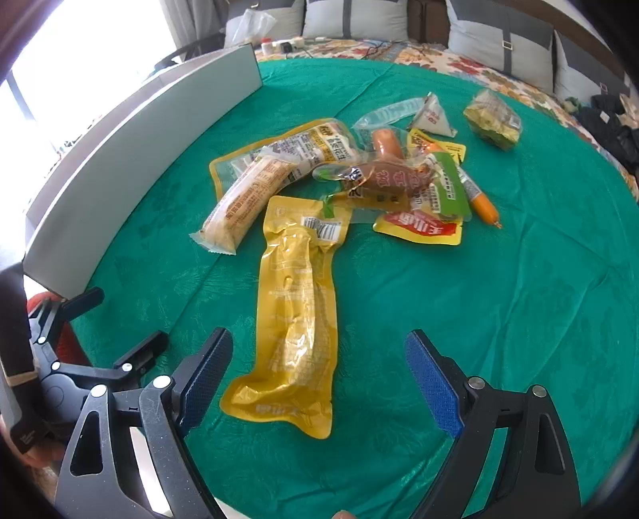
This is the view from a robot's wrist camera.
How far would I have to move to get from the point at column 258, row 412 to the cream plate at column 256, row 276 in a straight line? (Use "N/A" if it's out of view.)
N/A

Is the sausage stick at column 479, row 200 more remote from the camera than the point at column 518, row 325? (yes/no)
(Use "N/A" if it's out of view.)
yes

Give the pixel coordinates of the round tabletop. (Use "N/A" if it's out of view.)
column 519, row 303

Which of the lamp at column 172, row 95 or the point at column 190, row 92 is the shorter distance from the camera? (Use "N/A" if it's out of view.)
N/A

Point to a wrapped bar, then give the depth in millimetres. (Use "N/A" if it's out of view.)
column 247, row 196, 178 mm

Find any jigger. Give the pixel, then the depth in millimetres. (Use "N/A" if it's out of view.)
N/A

